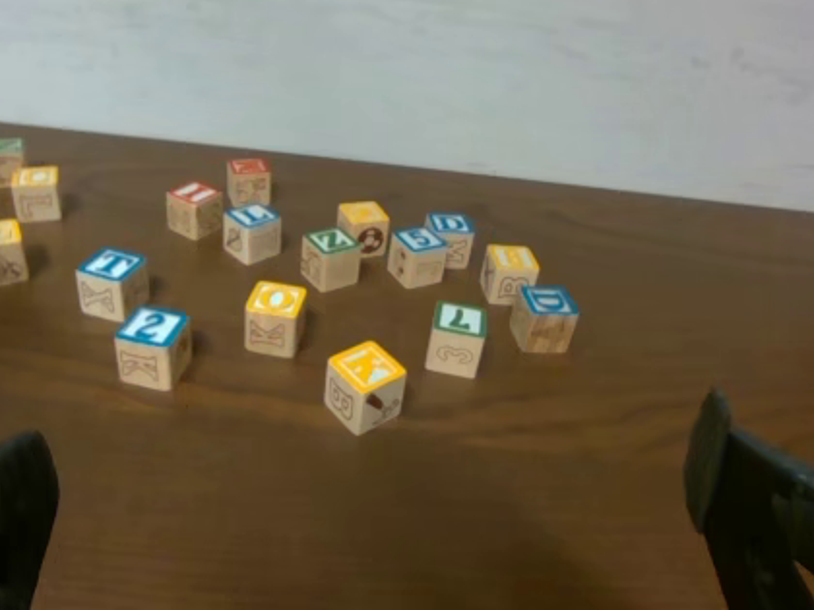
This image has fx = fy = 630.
How far apart are the fingertips and the big red-framed cube at 192,202? (in cm) Reply in plain English. Answer: My estimate: 38.1 cm.
Looking at the image, how far left or right of the fingertips is the block at 154,335? (in cm) Reply in plain English. Answer: Something like 10.9 cm left.
Please estimate the fingertips' distance from the wooden cube at 365,376. (in cm) Reply in plain English. Answer: Around 21.6 cm, I'd say.
Quick check: fingertips to the block at 154,335, along the approach axis, how far? (in cm) Reply in plain English. Answer: Estimated 20.2 cm.
